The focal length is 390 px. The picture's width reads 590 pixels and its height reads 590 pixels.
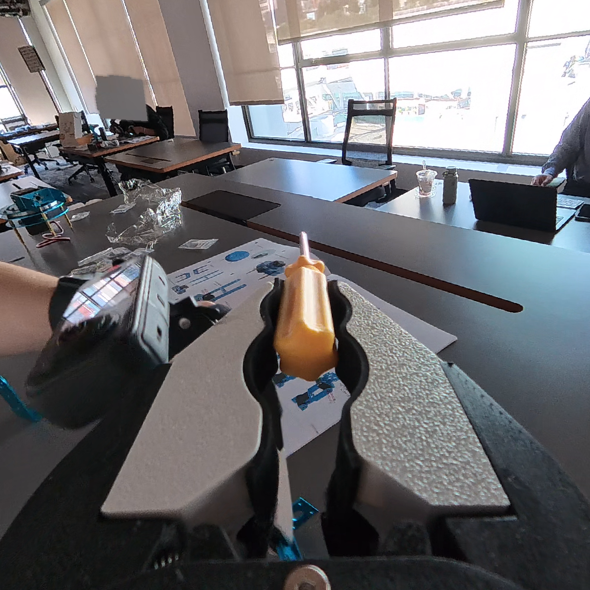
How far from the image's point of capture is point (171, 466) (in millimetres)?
70

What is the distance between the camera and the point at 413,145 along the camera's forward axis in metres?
3.979

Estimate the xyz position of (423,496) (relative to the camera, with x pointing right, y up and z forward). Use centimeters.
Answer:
(2.2, -3.4, 6.2)

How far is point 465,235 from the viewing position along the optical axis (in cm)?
59.2

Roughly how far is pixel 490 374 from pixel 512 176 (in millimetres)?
3141

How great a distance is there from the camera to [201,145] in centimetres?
363.7

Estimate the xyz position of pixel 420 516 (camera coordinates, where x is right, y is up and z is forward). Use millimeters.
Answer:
(20, -36, 60)

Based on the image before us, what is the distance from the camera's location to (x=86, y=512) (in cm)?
6.3

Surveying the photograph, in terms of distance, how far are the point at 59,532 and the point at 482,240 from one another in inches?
23.96

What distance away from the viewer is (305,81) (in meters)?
4.627

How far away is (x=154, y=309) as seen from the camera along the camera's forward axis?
0.171m

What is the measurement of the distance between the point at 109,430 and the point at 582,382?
37.5 centimetres

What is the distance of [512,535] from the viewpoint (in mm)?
56

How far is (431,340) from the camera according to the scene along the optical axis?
1.302ft

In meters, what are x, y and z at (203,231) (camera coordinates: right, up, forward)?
(-0.176, 0.122, 0.787)

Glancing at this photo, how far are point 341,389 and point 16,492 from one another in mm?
282

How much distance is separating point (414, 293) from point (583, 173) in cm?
201.0
